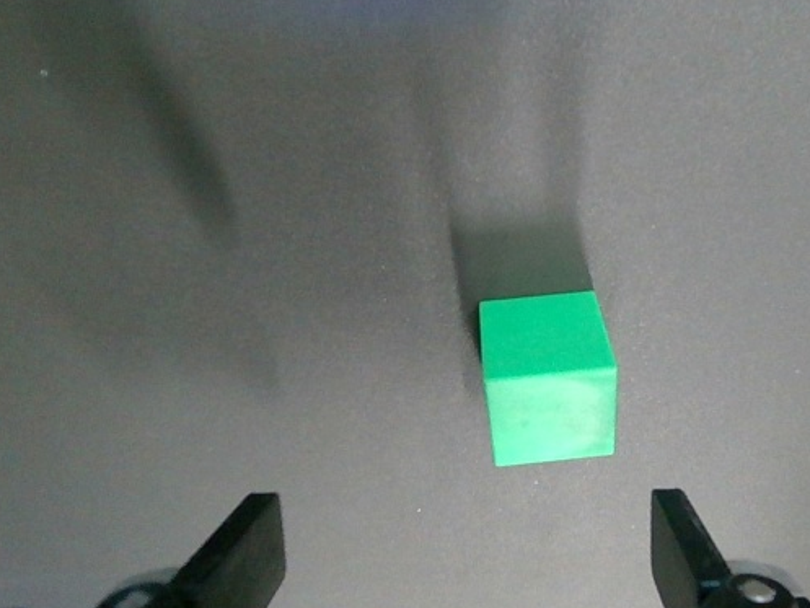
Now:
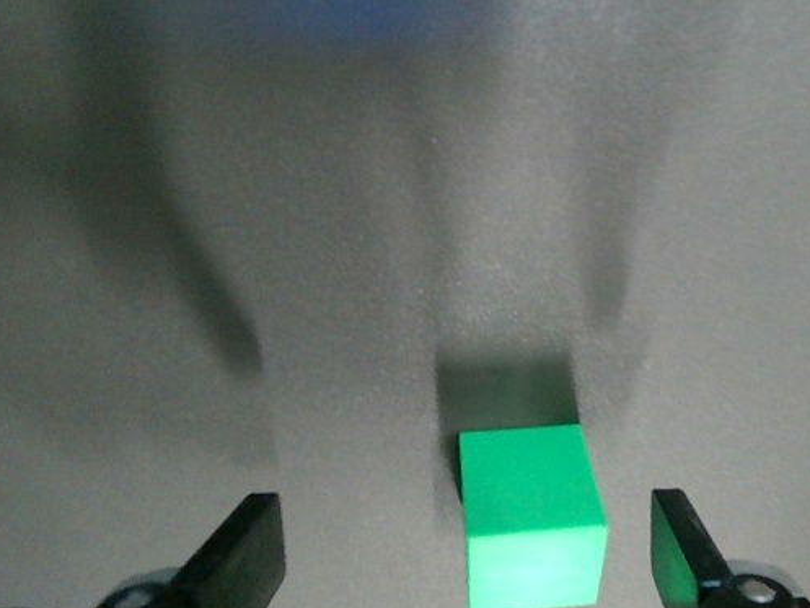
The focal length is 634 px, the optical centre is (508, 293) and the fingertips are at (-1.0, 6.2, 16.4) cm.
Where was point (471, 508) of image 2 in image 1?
[489, 356]
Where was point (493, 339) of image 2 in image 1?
[503, 205]
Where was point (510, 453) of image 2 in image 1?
[527, 315]
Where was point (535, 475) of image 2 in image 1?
[550, 330]
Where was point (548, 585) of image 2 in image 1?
[566, 431]
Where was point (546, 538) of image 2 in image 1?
[562, 380]
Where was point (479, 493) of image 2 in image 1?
[497, 346]
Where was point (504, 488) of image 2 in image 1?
[521, 342]
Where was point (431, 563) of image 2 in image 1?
[463, 439]
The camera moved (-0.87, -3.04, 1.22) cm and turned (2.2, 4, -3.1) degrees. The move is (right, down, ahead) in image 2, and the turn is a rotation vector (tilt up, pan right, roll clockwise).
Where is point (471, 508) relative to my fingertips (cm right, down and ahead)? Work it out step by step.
Same point in image 1: (489, 356)
Lens distortion: small
Corrected for the turn = (489, 356) rotated by (-2.2, -4, 3.1) degrees = (440, 379)
Shift in y = 379 - 508 = -129 px
Pixels from centre = 379 - 293 = 86 px
Depth = (focal length × move down - pixels from centre × move ahead) / shift = (634 × (-3.04) - 86 × 1.22) / (-129) = (-1927.36 - 104.92) / (-129) = -2032.28 / (-129) = 15.8 cm
Right of the camera = (x - centre x) × depth / focal length = (471 - 508) × 15.8 / 634 = -0.9 cm
Down from the camera = (y - centre y) × depth / focal length = (508 - 293) × 15.8 / 634 = 5.4 cm
From the fingertips = (right, down, depth) - fingertips = (-0.9, 5.4, 15.8) - (-1.0, 6.2, 16.4) = (0.1, -0.8, -0.6) cm
Would closing now pinch that exact spot? yes
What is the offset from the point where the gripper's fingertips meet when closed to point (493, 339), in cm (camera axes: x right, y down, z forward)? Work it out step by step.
Same point in image 1: (503, 205)
Lens distortion: small
Corrected for the turn = (503, 205) rotated by (-2.2, -4, 3.1) degrees = (463, 228)
Shift in y = 228 - 339 = -111 px
Pixels from centre = 228 - 293 = -65 px
Depth = (focal length × move down - pixels from centre × move ahead) / shift = (634 × (-3.04) - (-65) × 1.22) / (-111) = (-1927.36 - (-79.3)) / (-111) = -1848.06 / (-111) = 16.6 cm
Right of the camera = (x - centre x) × depth / focal length = (493 - 508) × 16.6 / 634 = -0.4 cm
Down from the camera = (y - centre y) × depth / focal length = (339 - 293) × 16.6 / 634 = 1.2 cm
From the fingertips = (right, down, depth) - fingertips = (-0.4, 1.2, 16.6) - (-1.0, 6.2, 16.4) = (0.6, -5.0, 0.2) cm
Would closing now pinch that exact spot? no
